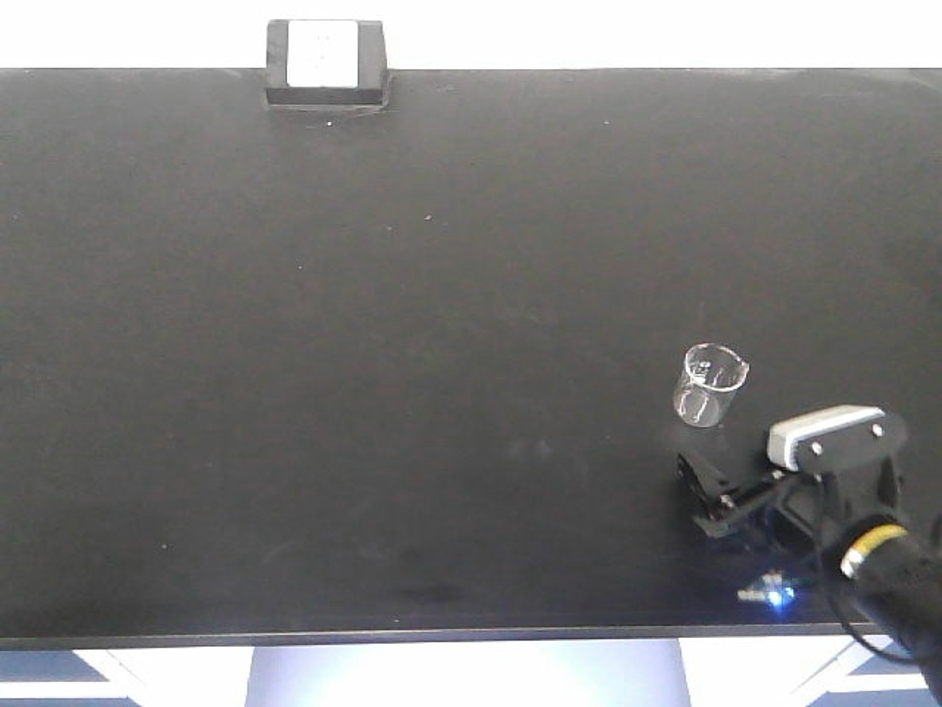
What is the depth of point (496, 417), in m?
0.624
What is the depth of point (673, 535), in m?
0.554
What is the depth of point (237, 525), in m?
0.556
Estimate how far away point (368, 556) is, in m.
0.540
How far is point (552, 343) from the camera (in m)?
0.674
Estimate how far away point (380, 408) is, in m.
0.626
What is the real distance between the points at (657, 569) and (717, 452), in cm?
12.3
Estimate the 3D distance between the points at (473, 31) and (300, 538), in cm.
70.9
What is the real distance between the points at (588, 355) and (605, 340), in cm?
2.3
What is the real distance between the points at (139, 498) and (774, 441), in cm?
46.8
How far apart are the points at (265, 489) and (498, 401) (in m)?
0.207
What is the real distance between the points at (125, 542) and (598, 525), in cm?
35.8
